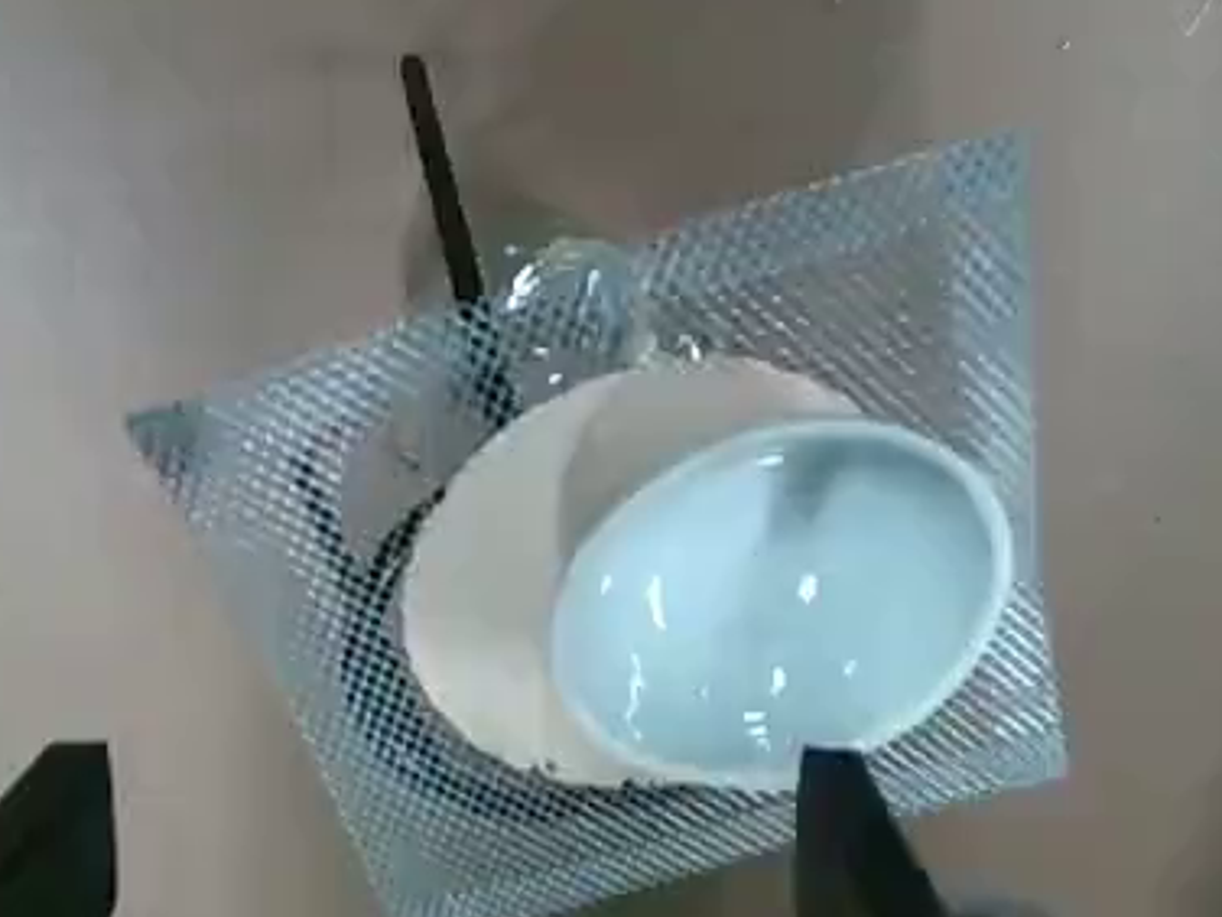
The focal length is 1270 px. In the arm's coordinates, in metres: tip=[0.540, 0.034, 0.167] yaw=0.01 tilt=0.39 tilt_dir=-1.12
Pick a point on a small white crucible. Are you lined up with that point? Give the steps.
Small white crucible: pixel (749, 590)
Where the gripper would land: (431, 578)
Error right in the picture ≈ 0.043 m
Error up in the picture ≈ 0.009 m
Picture right, in the arm's axes = (cos(yaw), sin(yaw)) = (cos(0.01), sin(0.01)) = (1.000, 0.010)
Picture up, in the arm's axes = (-sin(yaw), cos(yaw)) = (-0.010, 1.000)
Move = error right * picture right + error up * picture up = 0.043 * (1.000, 0.010) + 0.009 * (-0.010, 1.000) = (0.043, 0.009) m
Goal = tip + move = (0.540, 0.034) + (0.043, 0.009) = (0.583, 0.043) m
Distance to move = sqrt(0.043^2 + 0.009^2) = 0.044 m
Lined up (within 0.02 m)? 0.044 >= 0.02, so no
